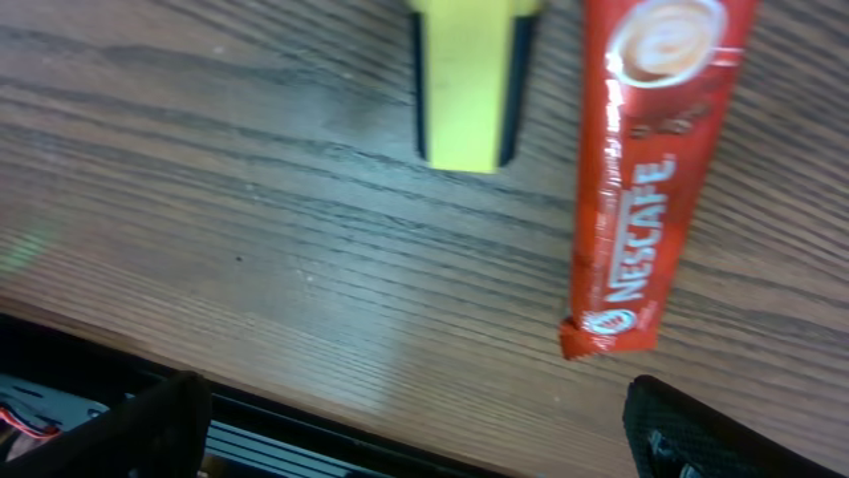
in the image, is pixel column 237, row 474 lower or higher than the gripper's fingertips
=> lower
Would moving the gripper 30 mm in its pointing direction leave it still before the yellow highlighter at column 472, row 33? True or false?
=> false
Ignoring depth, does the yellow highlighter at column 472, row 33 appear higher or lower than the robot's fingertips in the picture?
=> higher
